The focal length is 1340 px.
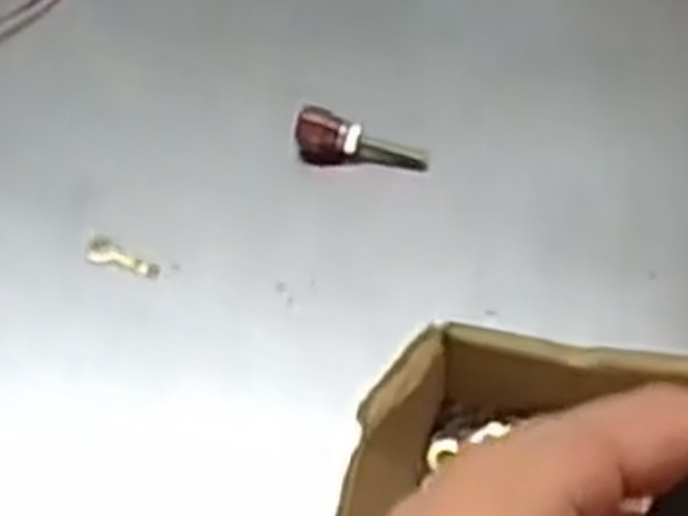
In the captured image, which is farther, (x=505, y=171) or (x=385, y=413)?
(x=505, y=171)

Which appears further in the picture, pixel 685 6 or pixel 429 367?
pixel 685 6

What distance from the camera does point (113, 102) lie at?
45.2cm

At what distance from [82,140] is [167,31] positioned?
0.184ft

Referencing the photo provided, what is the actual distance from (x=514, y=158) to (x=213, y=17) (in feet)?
0.414

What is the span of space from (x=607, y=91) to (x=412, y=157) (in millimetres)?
71

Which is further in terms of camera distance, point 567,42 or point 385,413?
point 567,42

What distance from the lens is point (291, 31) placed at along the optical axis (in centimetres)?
47.6

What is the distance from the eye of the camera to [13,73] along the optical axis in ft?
1.535

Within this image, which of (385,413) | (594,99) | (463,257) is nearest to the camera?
(385,413)

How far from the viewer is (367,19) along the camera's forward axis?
0.483 metres

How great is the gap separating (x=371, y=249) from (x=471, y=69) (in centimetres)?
8.7

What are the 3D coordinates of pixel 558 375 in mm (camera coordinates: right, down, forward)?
(54, 30, 338)

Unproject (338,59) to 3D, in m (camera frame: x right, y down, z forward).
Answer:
(-0.002, -0.069, 0.465)

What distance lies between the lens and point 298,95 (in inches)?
17.62

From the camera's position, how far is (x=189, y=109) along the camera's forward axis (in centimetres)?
44.4

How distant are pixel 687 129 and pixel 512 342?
0.132m

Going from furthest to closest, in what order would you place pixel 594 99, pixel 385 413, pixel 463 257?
pixel 594 99, pixel 463 257, pixel 385 413

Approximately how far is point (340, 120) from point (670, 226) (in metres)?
0.109

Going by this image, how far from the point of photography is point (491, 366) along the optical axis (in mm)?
339

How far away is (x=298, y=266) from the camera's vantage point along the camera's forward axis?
405 mm

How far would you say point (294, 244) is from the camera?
409mm

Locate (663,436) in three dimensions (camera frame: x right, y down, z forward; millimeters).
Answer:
(60, 34, 248)
